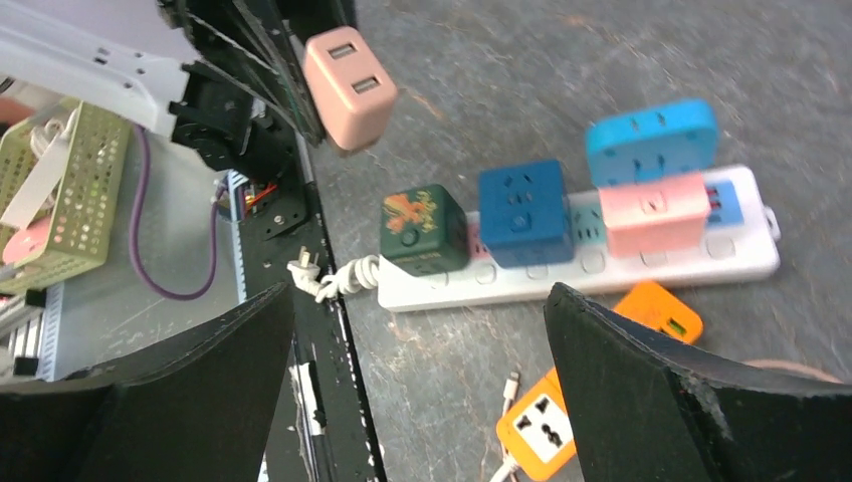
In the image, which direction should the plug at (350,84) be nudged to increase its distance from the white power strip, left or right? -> Left
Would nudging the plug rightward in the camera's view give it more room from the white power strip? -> No
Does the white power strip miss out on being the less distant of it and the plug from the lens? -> Yes
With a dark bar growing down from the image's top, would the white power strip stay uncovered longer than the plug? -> Yes
